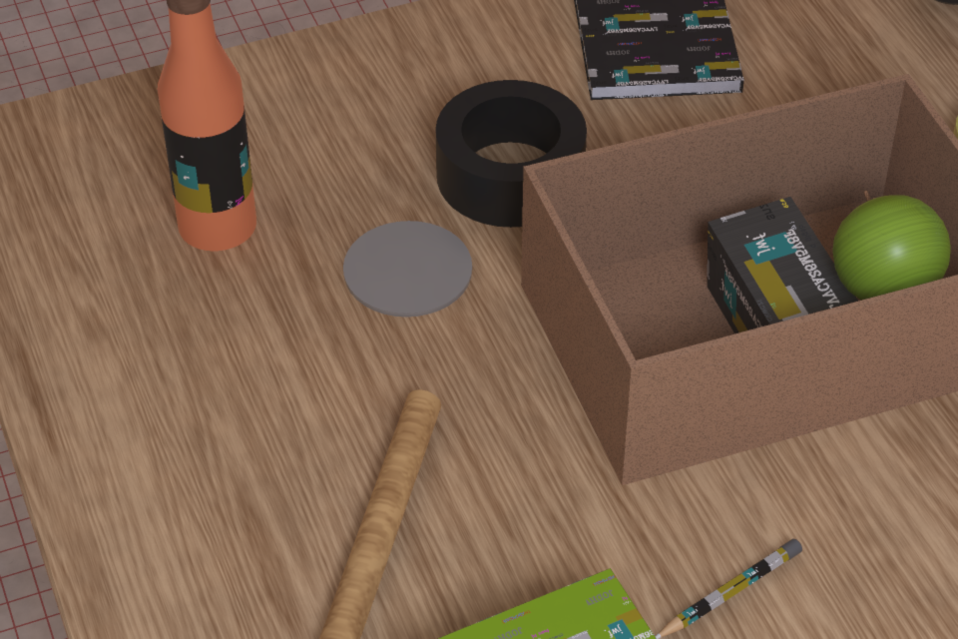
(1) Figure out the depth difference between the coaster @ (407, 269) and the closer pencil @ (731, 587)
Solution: About 0.20 m
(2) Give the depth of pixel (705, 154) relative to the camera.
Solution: About 1.51 m
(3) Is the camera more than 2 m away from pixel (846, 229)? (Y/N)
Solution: N
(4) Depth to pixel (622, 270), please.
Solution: About 1.56 m
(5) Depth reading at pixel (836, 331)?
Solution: About 1.39 m
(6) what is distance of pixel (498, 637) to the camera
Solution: About 1.25 m
